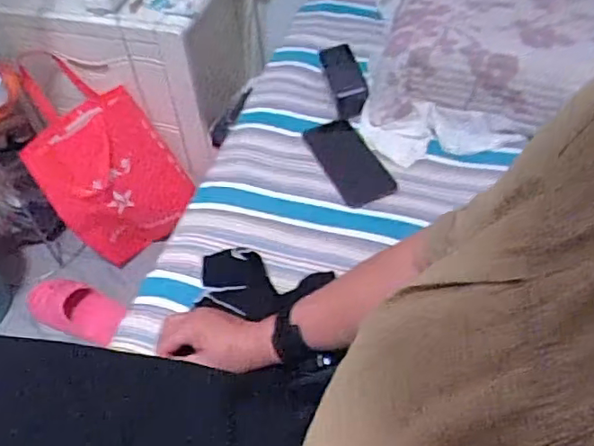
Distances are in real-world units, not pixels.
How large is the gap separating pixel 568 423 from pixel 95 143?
110.9cm

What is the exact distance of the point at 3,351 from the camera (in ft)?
1.408

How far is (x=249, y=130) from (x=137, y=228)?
20.64 inches

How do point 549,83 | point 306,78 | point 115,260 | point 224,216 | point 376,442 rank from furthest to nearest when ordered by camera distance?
point 115,260 > point 306,78 > point 549,83 > point 224,216 > point 376,442

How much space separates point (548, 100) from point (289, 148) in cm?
39.2

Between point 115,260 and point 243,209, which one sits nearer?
point 243,209

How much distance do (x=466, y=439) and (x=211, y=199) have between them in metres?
0.638

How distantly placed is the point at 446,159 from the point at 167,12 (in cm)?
71.1

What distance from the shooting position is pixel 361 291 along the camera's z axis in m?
0.539

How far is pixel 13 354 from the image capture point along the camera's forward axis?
0.432m

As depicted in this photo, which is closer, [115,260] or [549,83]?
[549,83]

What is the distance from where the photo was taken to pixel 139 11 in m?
1.246

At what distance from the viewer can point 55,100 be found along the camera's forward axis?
138.9 cm

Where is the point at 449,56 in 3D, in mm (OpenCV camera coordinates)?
(230, -251, 877)

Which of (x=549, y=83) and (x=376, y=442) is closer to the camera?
(x=376, y=442)

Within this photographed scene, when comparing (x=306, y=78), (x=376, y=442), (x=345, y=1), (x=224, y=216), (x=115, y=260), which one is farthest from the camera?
(x=115, y=260)

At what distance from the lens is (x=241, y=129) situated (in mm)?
922

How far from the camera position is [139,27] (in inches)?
47.42

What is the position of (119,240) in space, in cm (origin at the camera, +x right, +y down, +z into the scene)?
(-40.5, 4.0, 133.5)

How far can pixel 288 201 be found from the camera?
80.1 centimetres

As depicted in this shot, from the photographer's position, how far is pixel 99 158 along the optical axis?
1181 millimetres

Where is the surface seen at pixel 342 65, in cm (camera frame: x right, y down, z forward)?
(8.1, -27.8, 102.9)

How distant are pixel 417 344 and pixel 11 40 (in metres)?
1.355
